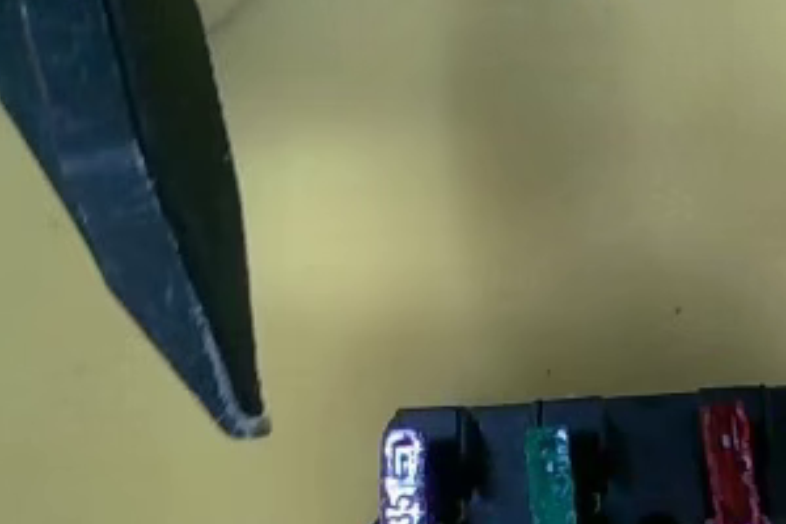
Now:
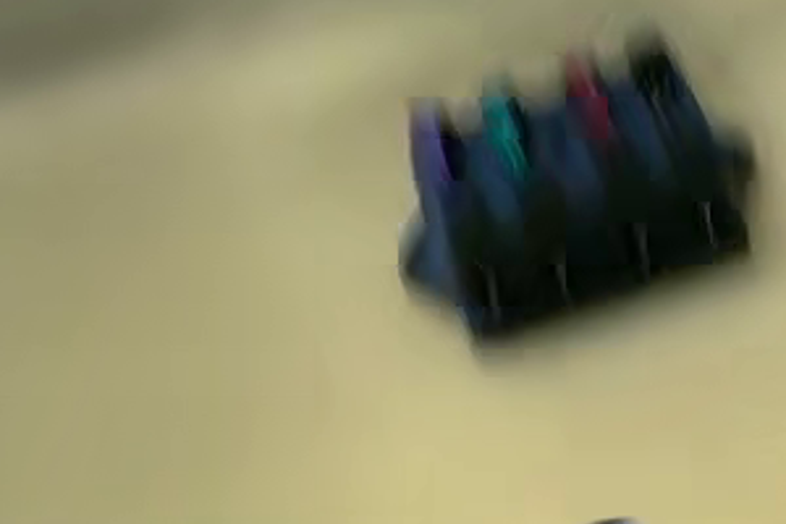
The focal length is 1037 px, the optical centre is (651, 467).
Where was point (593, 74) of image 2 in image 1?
[760, 394]
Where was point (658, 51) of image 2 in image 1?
out of view
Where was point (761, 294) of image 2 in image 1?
out of view
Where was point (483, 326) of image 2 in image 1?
out of view
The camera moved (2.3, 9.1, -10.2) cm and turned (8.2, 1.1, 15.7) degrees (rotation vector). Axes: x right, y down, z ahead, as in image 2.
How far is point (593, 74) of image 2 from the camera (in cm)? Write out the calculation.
Match in image 1: (760, 394)
Lens distortion: small
Corrected for the turn = (760, 394) rotated by (-8.2, -1.1, -15.7) degrees = (736, 517)
Parallax in y = 517 - 74 = 443 px
Pixels from centre = 517 - 467 = 50 px
Depth = (focal length * move down - pixels from centre * move ahead) / parallax = (1037 * 9.1 - 50 * (-10.2)) / 443 = (9436.7 - (-510)) / 443 = 9946.7 / 443 = 22.5 cm
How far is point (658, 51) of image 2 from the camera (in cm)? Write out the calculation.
Match in image 1: out of view, so can't triangulate
Estimated depth: about 22.6 cm
